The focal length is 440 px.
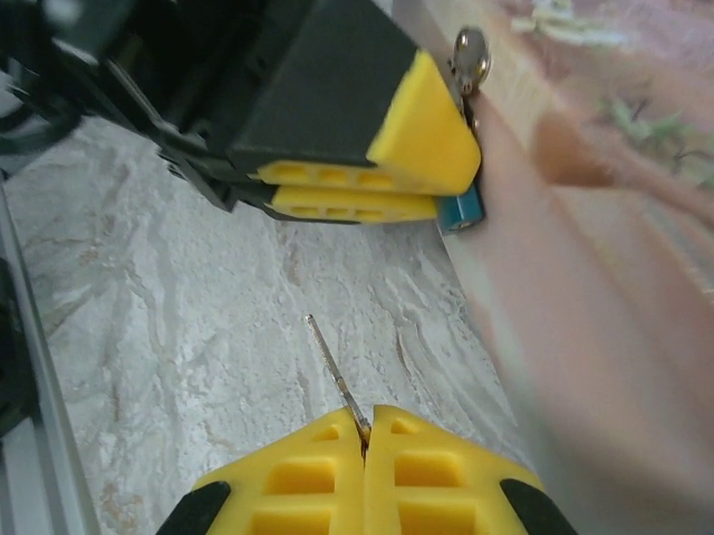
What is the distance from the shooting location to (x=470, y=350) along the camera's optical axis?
22.0 cm

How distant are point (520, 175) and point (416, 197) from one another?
0.127ft

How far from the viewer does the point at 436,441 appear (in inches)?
2.95

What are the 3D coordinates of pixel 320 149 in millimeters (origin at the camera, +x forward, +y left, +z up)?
(110, 10, 30)

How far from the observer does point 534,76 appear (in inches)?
4.27

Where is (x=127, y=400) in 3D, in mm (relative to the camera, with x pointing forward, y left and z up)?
(272, 145, -84)

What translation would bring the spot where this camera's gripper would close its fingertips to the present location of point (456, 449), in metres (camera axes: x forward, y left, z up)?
(-0.021, -0.015, 0.005)

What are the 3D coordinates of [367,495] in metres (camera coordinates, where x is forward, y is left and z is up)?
(0.060, -0.001, -0.032)

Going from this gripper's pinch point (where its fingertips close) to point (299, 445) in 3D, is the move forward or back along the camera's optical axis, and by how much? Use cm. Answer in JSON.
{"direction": "back", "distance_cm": 1.8}

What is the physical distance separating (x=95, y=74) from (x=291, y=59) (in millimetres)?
46

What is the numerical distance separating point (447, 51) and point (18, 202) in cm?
51.3

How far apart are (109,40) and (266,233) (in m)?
0.22

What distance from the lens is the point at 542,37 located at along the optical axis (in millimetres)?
113

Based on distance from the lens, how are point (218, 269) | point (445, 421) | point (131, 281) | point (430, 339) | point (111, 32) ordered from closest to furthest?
point (111, 32) < point (445, 421) < point (430, 339) < point (218, 269) < point (131, 281)

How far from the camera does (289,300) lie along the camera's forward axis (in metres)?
0.27

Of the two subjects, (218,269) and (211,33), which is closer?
(211,33)

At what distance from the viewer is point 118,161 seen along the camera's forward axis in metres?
0.44

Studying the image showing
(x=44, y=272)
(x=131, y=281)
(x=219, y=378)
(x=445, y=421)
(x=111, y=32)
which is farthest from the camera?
(x=44, y=272)

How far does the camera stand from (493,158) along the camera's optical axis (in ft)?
0.43

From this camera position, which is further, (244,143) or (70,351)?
(70,351)

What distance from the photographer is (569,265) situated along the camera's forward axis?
0.11m

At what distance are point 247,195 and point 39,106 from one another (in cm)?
6.9

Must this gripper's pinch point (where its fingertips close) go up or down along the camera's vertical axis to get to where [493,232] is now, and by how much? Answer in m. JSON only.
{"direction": "up", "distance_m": 0.047}

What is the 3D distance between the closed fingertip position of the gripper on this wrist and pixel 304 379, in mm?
153

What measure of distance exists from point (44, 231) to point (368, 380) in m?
0.37

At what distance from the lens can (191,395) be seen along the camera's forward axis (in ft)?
0.85

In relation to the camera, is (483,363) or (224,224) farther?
(224,224)
